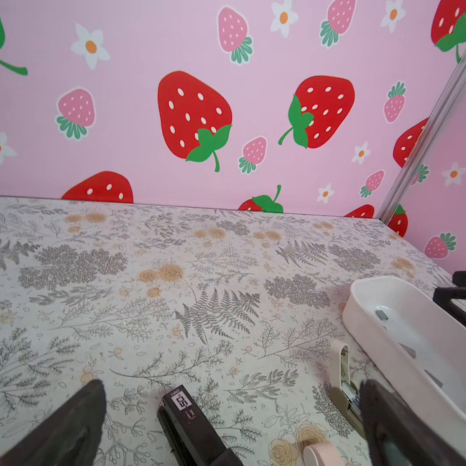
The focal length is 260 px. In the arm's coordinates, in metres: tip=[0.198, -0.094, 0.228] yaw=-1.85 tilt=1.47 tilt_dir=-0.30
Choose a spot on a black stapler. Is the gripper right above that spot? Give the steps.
Black stapler: at (183, 407)
Spot straight below the gripper: below the picture
Gap right in the picture ≈ -0.011 m
Gap up in the picture ≈ 0.088 m
Picture right, in the arm's axes = (cos(yaw), sin(yaw)) = (cos(-1.85), sin(-1.85)) = (-0.276, -0.961)
Picture up, in the arm's axes = (-sin(yaw), cos(yaw)) = (0.961, -0.276)
Move = gap right × picture right + gap up × picture up = -0.011 × (-0.276, -0.961) + 0.088 × (0.961, -0.276) = (0.088, -0.014) m
New position = tip + move = (0.198, -0.094) + (0.088, -0.014) = (0.286, -0.108) m
Length of the move = √(0.088² + (-0.014)²) = 0.089 m
Lined up (within 0.02 m)? 0.089 ≥ 0.02, so no
